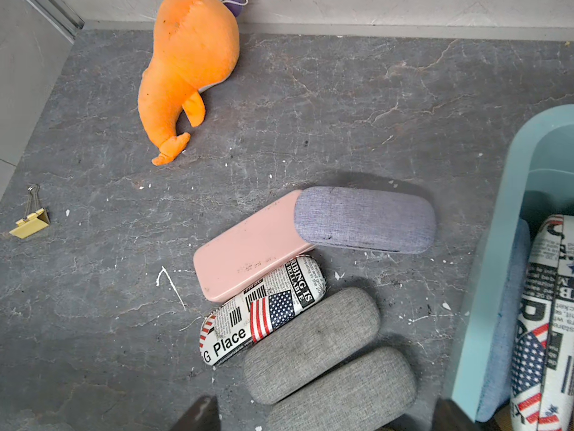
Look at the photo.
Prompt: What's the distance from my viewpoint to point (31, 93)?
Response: 68.2 cm

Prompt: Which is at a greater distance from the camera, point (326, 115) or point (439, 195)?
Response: Point (326, 115)

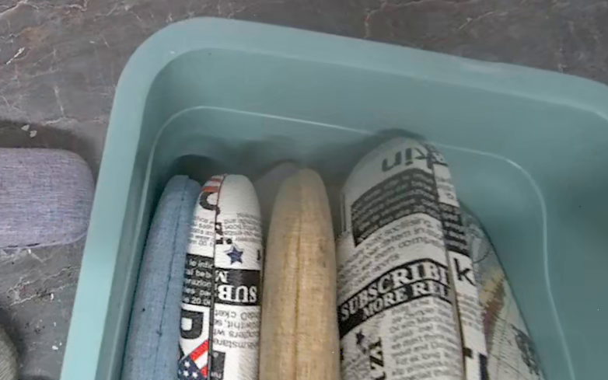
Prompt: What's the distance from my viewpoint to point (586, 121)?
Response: 26.0 cm

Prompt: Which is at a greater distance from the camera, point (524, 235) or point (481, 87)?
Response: Point (524, 235)

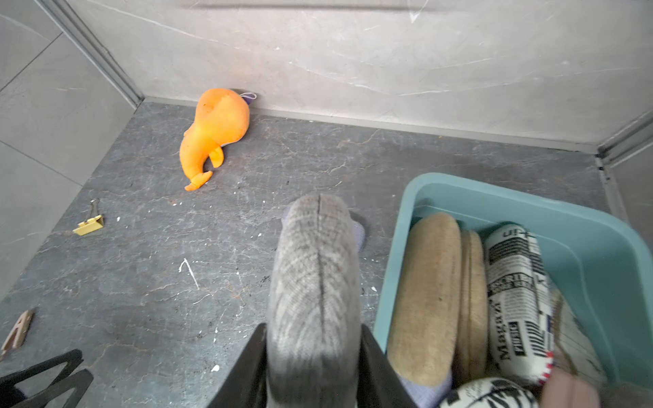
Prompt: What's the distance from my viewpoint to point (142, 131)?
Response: 61.8 cm

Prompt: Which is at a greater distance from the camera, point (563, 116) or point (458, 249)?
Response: Point (563, 116)

